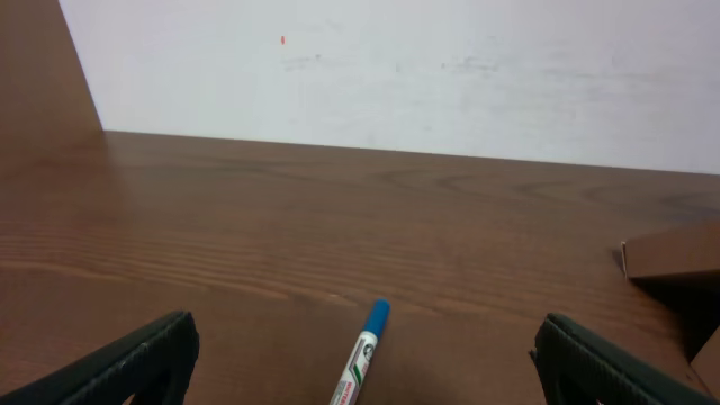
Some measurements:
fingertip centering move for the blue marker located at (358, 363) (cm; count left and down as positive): 0.3, 14.3
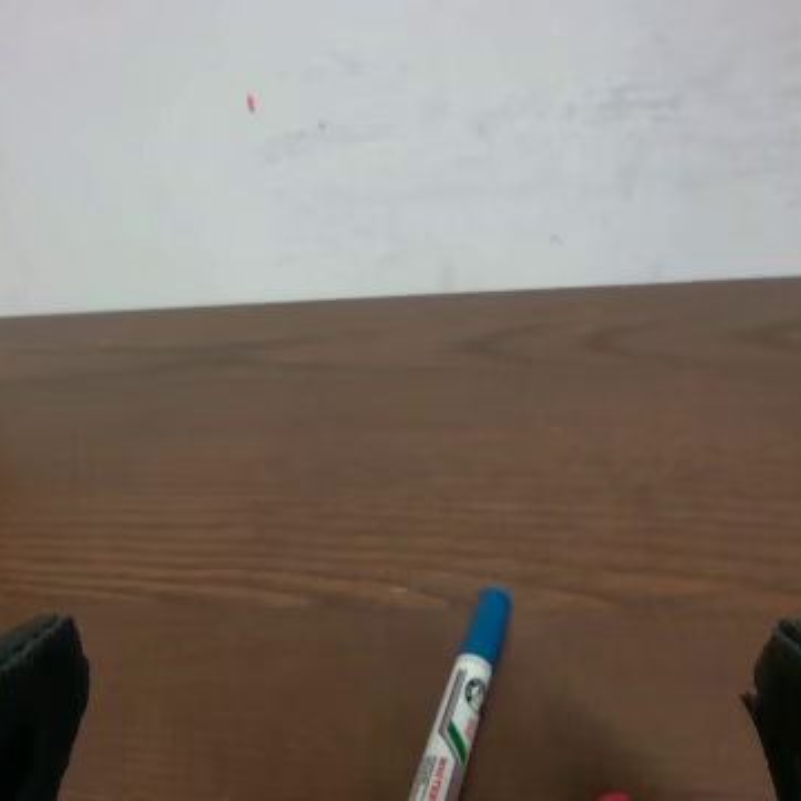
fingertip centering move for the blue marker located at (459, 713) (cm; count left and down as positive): -1.7, 14.2
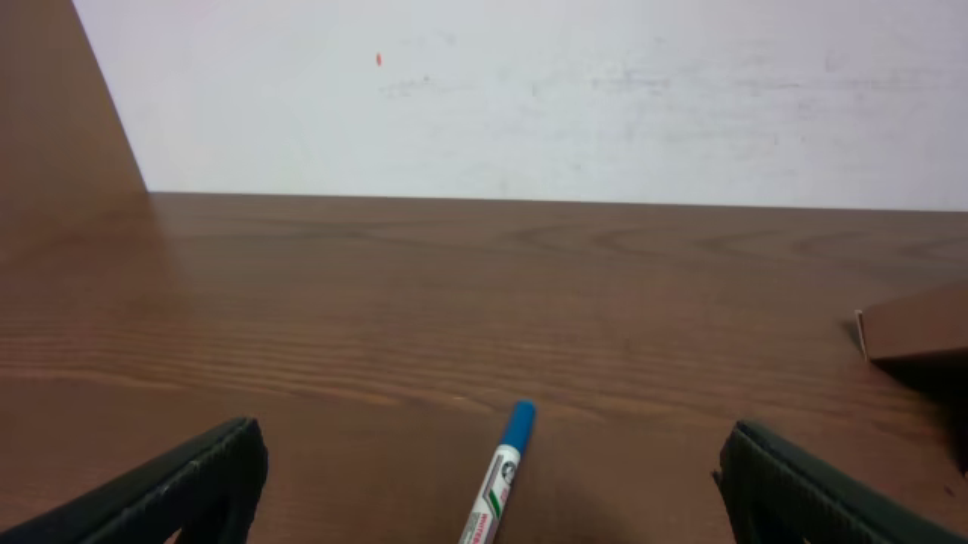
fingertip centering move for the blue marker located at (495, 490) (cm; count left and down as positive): -0.4, 14.3
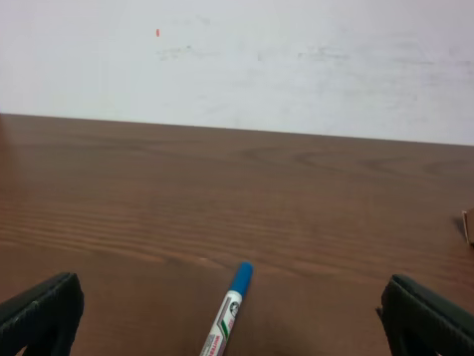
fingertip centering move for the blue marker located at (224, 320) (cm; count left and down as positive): 0.3, 14.3
